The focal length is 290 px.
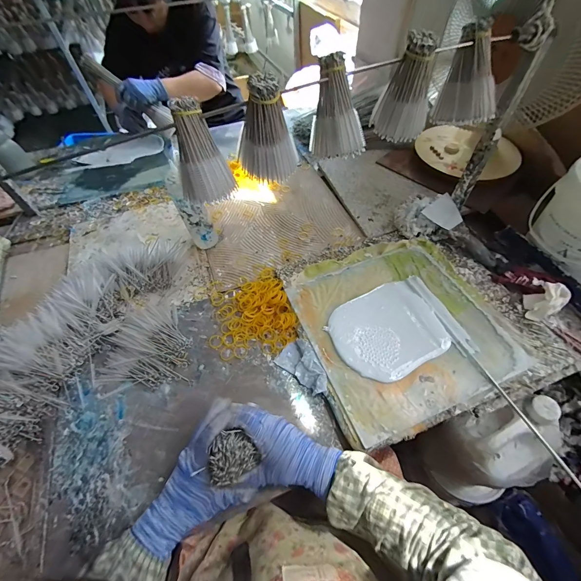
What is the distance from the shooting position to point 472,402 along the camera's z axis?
493 millimetres

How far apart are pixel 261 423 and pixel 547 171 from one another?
1013mm

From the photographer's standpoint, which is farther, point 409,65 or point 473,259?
point 473,259

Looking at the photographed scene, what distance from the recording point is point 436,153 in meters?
0.889

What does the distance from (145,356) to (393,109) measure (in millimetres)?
630

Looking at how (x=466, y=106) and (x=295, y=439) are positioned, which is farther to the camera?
(x=466, y=106)

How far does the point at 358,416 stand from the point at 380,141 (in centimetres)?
88.2

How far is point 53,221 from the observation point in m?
0.879

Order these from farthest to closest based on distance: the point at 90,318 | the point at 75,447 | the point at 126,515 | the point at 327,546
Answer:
1. the point at 90,318
2. the point at 75,447
3. the point at 126,515
4. the point at 327,546

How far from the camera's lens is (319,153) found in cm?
44.9

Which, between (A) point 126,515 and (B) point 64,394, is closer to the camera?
(A) point 126,515

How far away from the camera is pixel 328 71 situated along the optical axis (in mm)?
386

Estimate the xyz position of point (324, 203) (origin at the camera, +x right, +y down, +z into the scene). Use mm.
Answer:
(103, -261, 866)

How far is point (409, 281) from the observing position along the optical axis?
2.130 feet

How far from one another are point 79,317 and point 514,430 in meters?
0.873

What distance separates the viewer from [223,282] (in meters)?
0.709

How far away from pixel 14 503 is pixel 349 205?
934 mm

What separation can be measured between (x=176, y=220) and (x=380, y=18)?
118.7 centimetres

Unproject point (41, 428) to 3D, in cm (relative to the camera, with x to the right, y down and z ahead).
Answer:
(-45.1, 24.9, 52.2)

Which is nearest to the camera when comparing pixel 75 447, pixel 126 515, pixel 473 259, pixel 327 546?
pixel 327 546

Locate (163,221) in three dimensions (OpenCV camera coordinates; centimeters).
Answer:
(-37.7, -20.4, 85.4)

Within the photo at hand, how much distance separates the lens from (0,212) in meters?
0.912

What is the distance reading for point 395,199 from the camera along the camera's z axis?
0.842 meters
